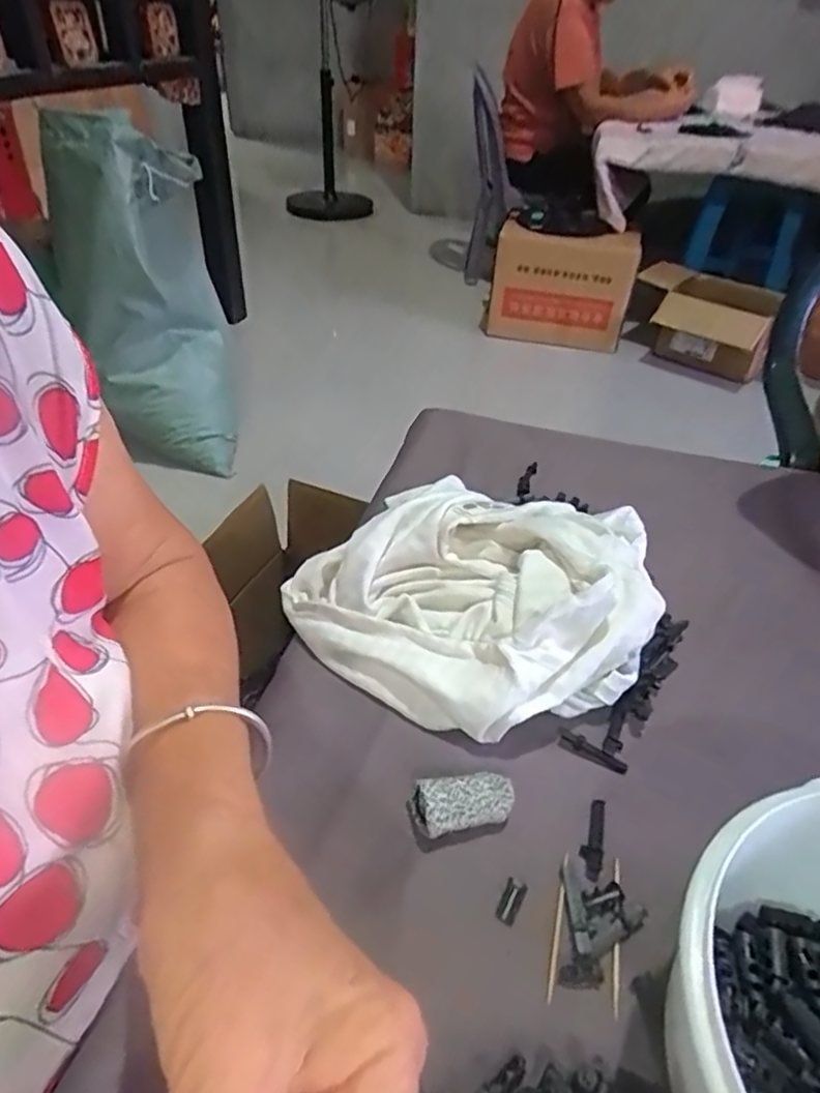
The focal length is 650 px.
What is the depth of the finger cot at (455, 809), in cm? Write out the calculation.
Edge pixels: (409, 810), (515, 798)
Actual size ≈ 5.0 cm
Size in the image = √((515 − 409)² + (810 − 798)²) = 107 px
Distance = focal length × actual size / size in the image = 650 × 5.0 / 107 = 30.4 cm
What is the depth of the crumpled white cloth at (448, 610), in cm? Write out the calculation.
Edge pixels: (283, 610), (664, 610)
Actual size ≈ 22.4 cm
Size in the image = 664 − 283 = 381 px
Distance = focal length × actual size / size in the image = 650 × 22.4 / 381 = 38.2 cm
